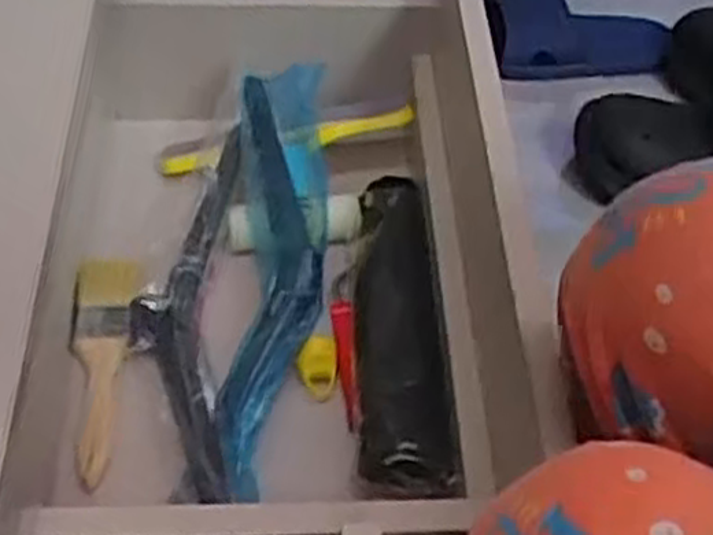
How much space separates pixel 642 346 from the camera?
0.408 metres

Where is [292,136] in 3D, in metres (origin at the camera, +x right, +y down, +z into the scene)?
(-0.050, -0.103, 0.794)

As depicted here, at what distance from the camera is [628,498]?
0.338 metres

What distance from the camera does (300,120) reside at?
0.793 metres

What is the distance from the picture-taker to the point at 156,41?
0.821 metres

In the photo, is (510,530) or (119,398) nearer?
(510,530)

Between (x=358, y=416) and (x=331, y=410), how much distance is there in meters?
0.036

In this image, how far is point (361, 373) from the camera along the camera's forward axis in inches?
26.37

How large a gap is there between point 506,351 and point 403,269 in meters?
0.146

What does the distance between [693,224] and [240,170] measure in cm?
45.8

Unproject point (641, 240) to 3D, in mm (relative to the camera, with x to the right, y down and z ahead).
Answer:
(112, -11, 401)

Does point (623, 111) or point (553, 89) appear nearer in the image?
point (623, 111)

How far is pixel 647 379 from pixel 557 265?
511 mm

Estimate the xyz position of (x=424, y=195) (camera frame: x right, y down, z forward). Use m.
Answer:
(0.051, -0.054, 0.762)

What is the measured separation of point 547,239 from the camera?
3.007 ft

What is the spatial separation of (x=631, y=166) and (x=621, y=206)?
64.5 centimetres

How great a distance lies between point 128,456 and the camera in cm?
66.9

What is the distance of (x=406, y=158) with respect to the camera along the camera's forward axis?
85.5 cm

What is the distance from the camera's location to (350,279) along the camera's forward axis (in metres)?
0.749

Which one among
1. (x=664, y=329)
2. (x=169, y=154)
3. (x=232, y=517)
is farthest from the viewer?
(x=169, y=154)

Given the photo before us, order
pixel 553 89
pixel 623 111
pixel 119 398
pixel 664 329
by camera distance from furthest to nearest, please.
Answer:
pixel 553 89 > pixel 623 111 > pixel 119 398 > pixel 664 329

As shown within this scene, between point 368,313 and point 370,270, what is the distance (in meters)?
0.031

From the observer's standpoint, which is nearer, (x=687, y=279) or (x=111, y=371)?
(x=687, y=279)
